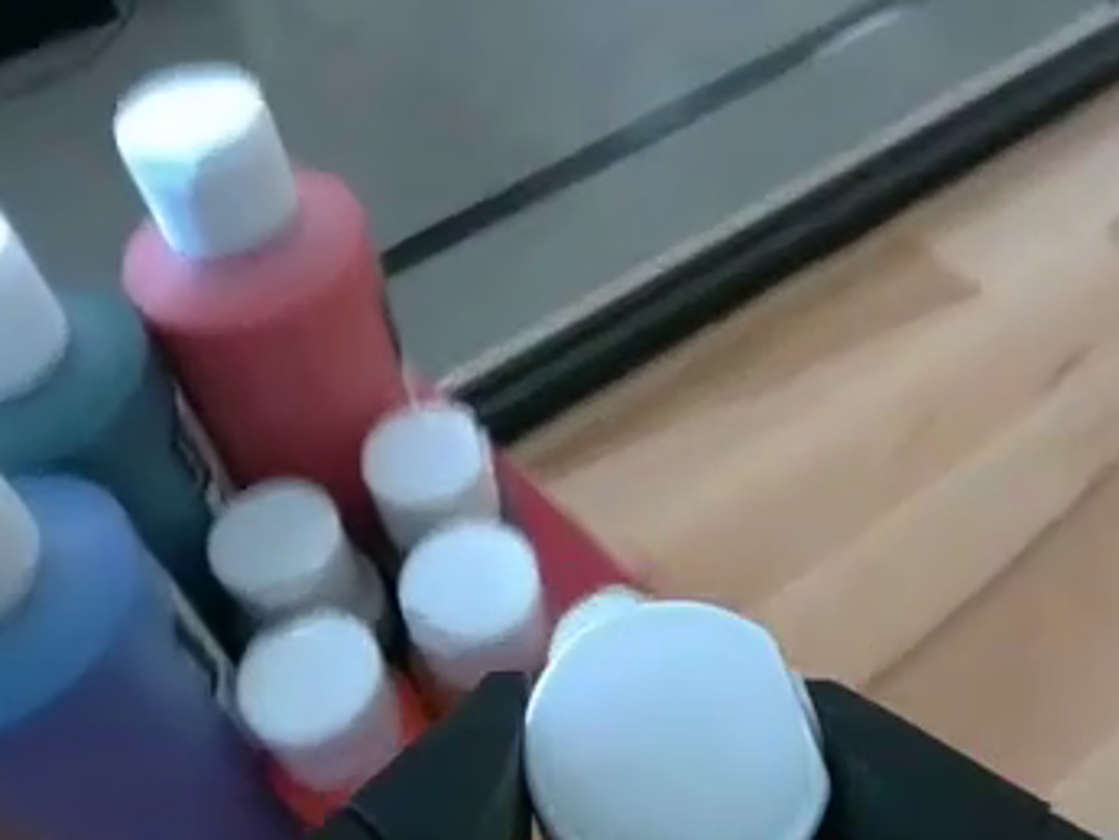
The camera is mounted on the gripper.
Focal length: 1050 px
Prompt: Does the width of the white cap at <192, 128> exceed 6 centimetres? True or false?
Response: false

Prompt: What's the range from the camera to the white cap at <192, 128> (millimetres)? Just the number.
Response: 184

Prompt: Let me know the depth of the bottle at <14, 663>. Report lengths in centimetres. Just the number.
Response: 15.2

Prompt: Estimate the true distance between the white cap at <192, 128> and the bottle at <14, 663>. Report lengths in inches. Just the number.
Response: 3.8

